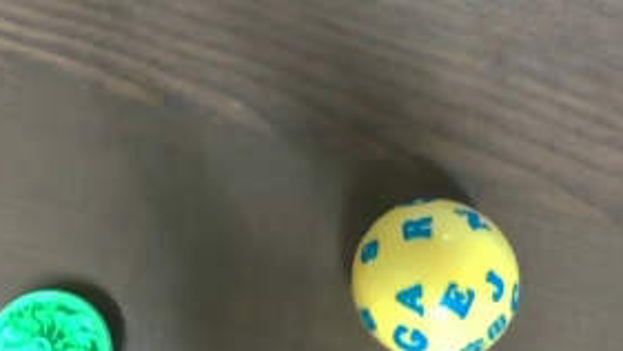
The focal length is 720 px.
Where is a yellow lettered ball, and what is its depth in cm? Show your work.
Pixel: (435, 256)
Edges: (351, 282), (517, 282)
Apparent size = 517 − 351 = 166 px
Actual size ≈ 6.2 cm
Depth = focal length × actual size ÷ apparent size = 720 × 6.2 ÷ 166 = 26.9 cm
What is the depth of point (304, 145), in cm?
34.0
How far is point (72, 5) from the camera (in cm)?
35.3
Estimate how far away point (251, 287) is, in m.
0.322
